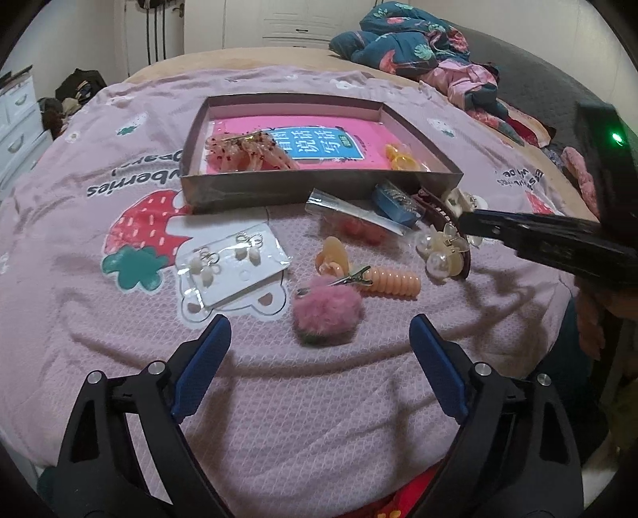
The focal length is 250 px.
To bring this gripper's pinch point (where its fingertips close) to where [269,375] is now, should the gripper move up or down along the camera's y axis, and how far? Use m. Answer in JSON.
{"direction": "down", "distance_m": 0.033}

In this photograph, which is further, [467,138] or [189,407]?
[467,138]

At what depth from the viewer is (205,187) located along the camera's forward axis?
17.7 cm

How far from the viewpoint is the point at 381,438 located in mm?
112

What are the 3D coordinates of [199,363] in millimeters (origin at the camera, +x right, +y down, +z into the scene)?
(-44, 40, 77)

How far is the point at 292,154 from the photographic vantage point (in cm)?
26.9

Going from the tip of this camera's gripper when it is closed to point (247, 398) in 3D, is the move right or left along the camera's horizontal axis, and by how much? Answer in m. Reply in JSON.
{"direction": "left", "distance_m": 0.038}

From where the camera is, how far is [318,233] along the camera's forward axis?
197 millimetres

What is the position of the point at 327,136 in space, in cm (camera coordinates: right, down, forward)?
(1.3, -15.8, 30.5)

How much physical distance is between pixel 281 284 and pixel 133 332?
107 mm

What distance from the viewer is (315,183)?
20.4 centimetres

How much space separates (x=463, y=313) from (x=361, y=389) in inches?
4.06

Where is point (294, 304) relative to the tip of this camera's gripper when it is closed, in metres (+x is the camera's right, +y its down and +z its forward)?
(-0.013, -0.007, 0.003)

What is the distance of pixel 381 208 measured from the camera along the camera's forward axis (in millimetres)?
219

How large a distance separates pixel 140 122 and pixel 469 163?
0.564 metres

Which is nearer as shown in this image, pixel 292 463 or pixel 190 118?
pixel 292 463

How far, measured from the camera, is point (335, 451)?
10.4cm

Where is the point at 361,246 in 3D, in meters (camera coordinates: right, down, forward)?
(0.034, -0.006, 0.193)

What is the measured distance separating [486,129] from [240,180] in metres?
0.708

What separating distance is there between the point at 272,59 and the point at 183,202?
0.969m

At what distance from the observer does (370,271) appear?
0.543 ft

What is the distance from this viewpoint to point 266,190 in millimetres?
197

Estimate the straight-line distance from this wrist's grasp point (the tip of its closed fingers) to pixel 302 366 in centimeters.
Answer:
3.0

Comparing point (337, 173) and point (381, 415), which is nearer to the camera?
point (381, 415)

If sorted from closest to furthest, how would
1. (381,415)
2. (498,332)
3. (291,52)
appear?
(381,415)
(498,332)
(291,52)

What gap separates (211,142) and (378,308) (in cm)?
23.3

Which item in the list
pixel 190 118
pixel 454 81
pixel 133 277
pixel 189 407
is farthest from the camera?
pixel 454 81
